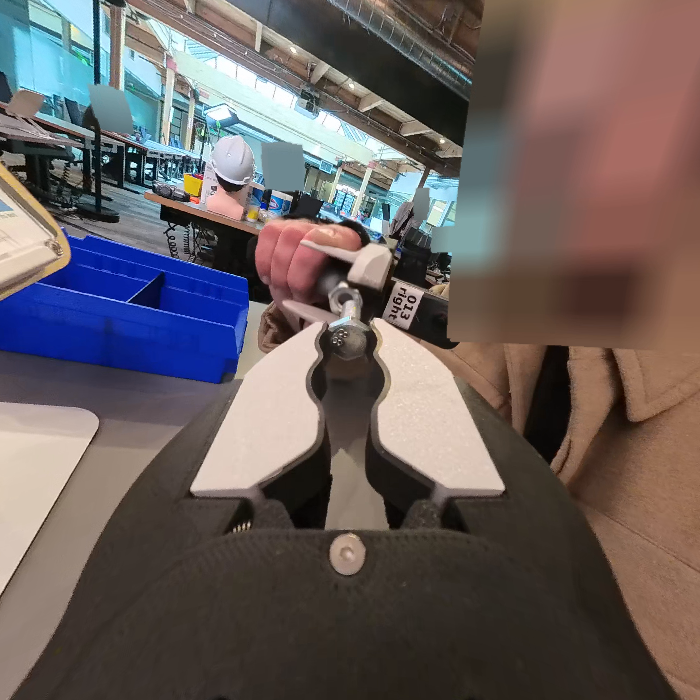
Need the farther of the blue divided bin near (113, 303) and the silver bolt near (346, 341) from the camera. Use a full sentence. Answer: In this photo, of the blue divided bin near (113, 303) and the silver bolt near (346, 341), the more distant one is the blue divided bin.
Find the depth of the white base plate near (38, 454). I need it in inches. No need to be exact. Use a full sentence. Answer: The depth of the white base plate near (38, 454) is 10 in.
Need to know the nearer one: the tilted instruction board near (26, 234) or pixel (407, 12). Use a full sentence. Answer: From the camera's viewpoint, the closer of the tilted instruction board near (26, 234) and pixel (407, 12) is the tilted instruction board near (26, 234).
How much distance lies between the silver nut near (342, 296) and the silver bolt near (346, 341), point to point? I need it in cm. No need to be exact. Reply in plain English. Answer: Straight-line distance, the silver nut near (342, 296) to the silver bolt near (346, 341): 4 cm.
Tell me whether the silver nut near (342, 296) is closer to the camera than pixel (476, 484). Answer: No
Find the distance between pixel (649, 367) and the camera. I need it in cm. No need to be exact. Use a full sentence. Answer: From the viewpoint of this photo, pixel (649, 367) is 24 cm away.
